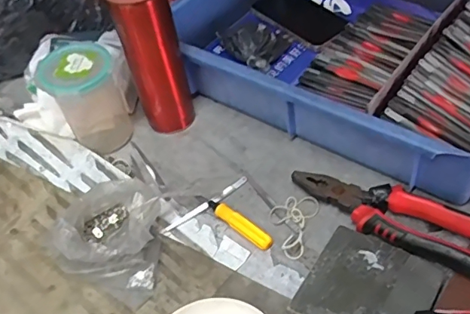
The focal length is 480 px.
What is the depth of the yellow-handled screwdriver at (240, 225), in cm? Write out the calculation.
Edge pixels: (209, 201), (271, 246)
Physical size parallel to the image plane ≈ 7.8 cm
Apparent size = √((271 - 209)² + (246 - 201)²) = 77 px
Depth = focal length · physical size / apparent size = 480 · 7.8 / 77 = 48.6 cm
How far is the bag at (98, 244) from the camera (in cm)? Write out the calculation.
Edge pixels: (132, 179), (132, 309)
Physical size parallel to the image plane ≈ 12.6 cm
Apparent size = 309 - 179 = 130 px
Depth = focal length · physical size / apparent size = 480 · 12.6 / 130 = 46.5 cm
